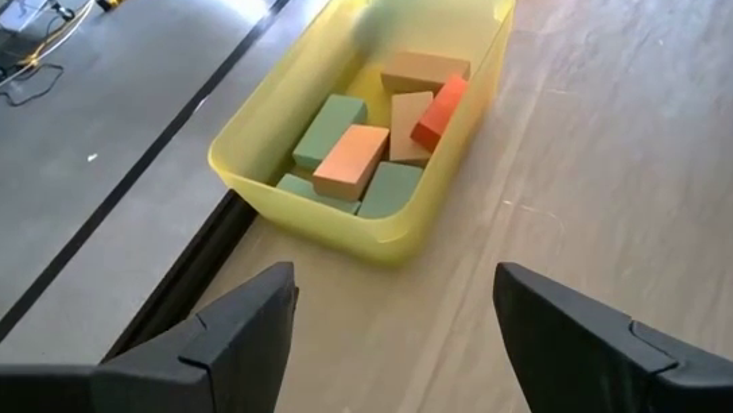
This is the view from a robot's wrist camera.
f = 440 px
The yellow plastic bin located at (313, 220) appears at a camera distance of 24.0 cm.
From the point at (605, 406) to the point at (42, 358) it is 162.8 cm.
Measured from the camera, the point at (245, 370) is 7.2 cm away.
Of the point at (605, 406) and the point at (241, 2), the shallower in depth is the point at (605, 406).
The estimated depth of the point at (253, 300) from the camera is 8.2 cm.
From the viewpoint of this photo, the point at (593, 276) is 23.3 cm away.
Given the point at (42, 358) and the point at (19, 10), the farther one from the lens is the point at (19, 10).
